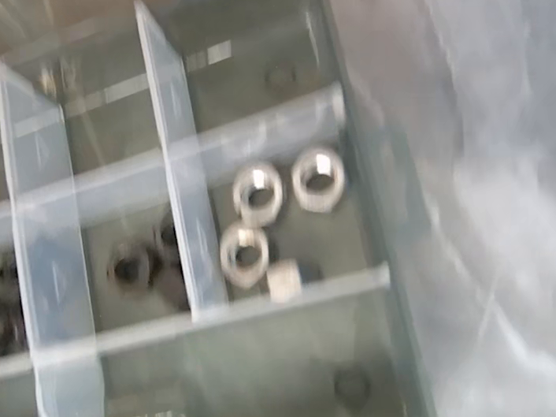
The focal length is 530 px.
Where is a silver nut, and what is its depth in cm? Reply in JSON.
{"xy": [320, 167], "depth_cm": 24.8}
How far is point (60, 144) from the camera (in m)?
0.282
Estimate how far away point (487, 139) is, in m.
0.233
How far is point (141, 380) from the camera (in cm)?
26.4
